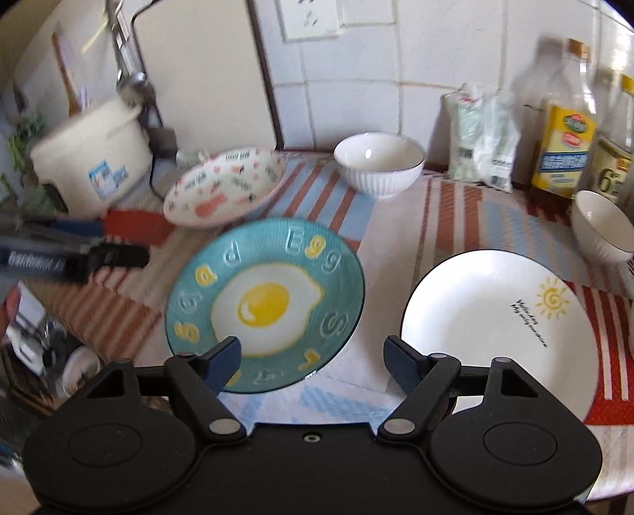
Please tell me the depth of pixel 184,156 as seen from the camera. I need it in cm.
49.0 centimeters.

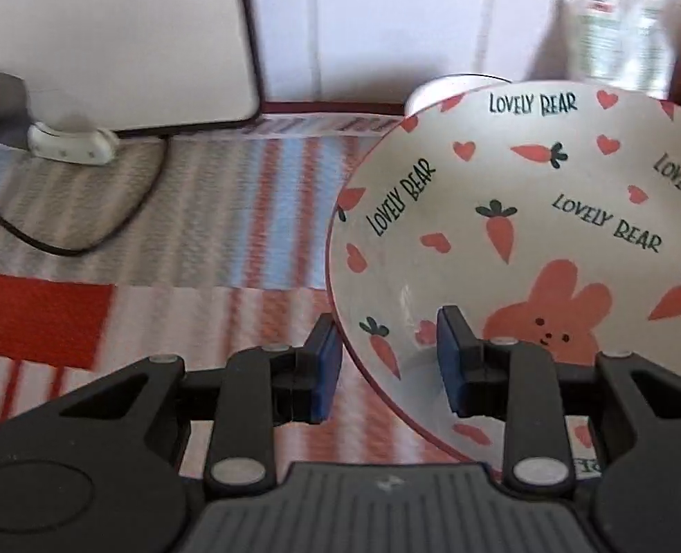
Please tell me the depth of pixel 104,252 as seen from the camera. I need it in cm.
34.6 centimeters.

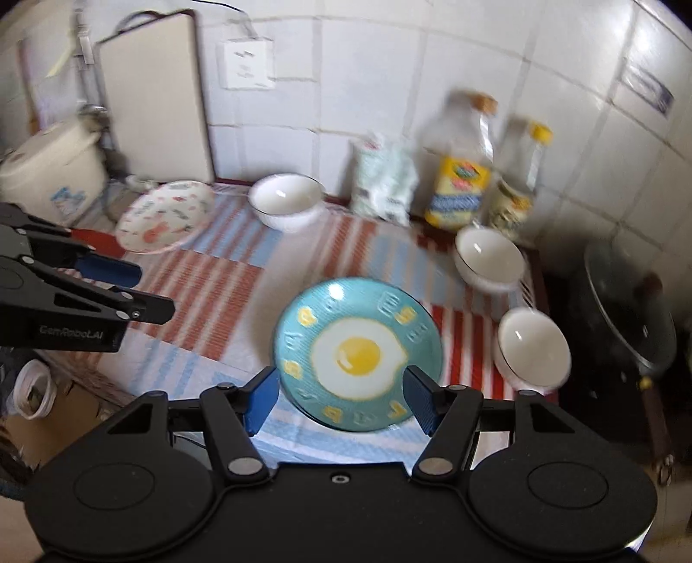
Please tell me the depth of pixel 113,236 as seen from the camera. I need it in cm.
48.7 centimeters.

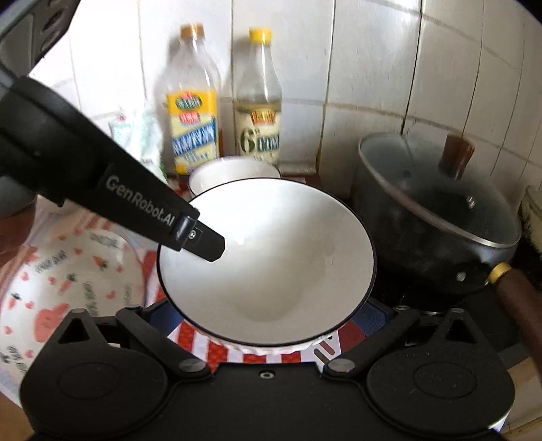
Please tell me the depth of pixel 91,293 as seen from the camera. I need it in cm.
20.3 centimeters.

